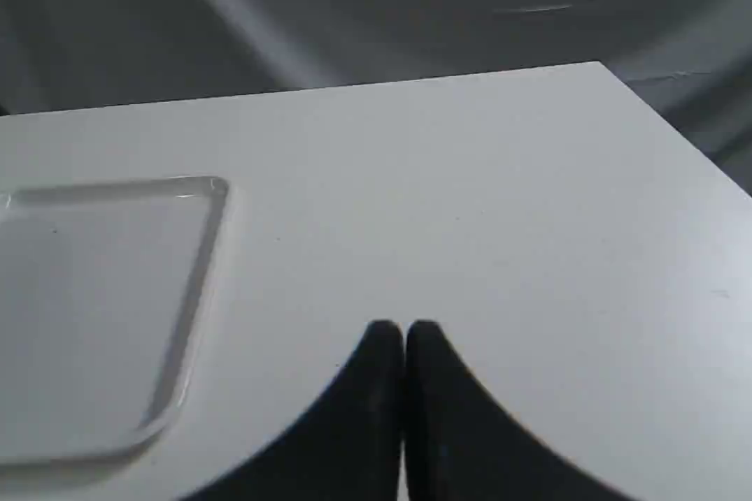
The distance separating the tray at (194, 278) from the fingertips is 31.3 centimetres.
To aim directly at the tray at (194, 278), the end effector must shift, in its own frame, down.
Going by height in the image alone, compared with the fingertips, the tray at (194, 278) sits higher.
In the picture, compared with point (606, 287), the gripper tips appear lower.
